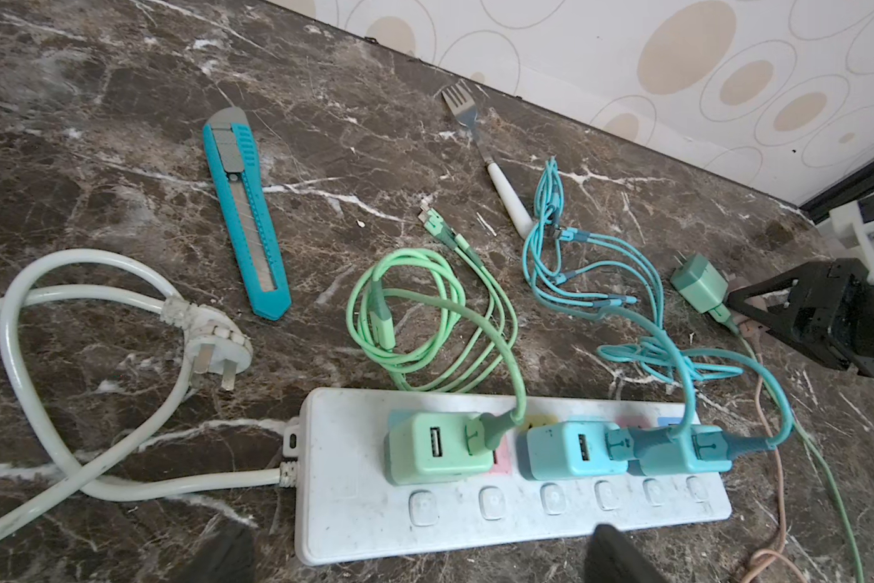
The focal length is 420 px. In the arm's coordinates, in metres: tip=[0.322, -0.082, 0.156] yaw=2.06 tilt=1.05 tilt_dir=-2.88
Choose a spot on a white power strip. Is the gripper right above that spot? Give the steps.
White power strip: at (504, 510)
Spot straight below the gripper: (313, 571)
Error right in the image ≈ 0.100 m
Error up in the image ≈ 0.027 m
Image right, in the arm's axes = (cos(yaw), sin(yaw)) = (cos(2.06), sin(2.06)) = (-0.470, 0.883)
Image up, in the arm's axes = (-sin(yaw), cos(yaw)) = (-0.883, -0.470)
Move = error right * image right + error up * image up = 0.100 * (-0.470, 0.883) + 0.027 * (-0.883, -0.470) = (-0.071, 0.076) m
New position = tip + move = (0.322, -0.082) + (-0.071, 0.076) = (0.251, -0.006) m
Length of the move = sqrt((-0.071)^2 + 0.076^2) = 0.104 m
Lined up (within 0.02 m)? 0.104 >= 0.02, so no
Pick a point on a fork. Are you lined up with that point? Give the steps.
Fork: at (479, 137)
Spot straight below the gripper: (313, 571)
Error right in the image ≈ 0.129 m
Error up in the image ≈ 0.359 m
Image right, in the arm's axes = (cos(yaw), sin(yaw)) = (cos(2.06), sin(2.06)) = (-0.470, 0.883)
Image up, in the arm's axes = (-sin(yaw), cos(yaw)) = (-0.883, -0.470)
Move = error right * image right + error up * image up = 0.129 * (-0.470, 0.883) + 0.359 * (-0.883, -0.470) = (-0.378, -0.055) m
New position = tip + move = (0.322, -0.082) + (-0.378, -0.055) = (-0.056, -0.137) m
Length of the move = sqrt((-0.378)^2 + (-0.055)^2) = 0.382 m
Lined up (within 0.02 m)? 0.382 >= 0.02, so no
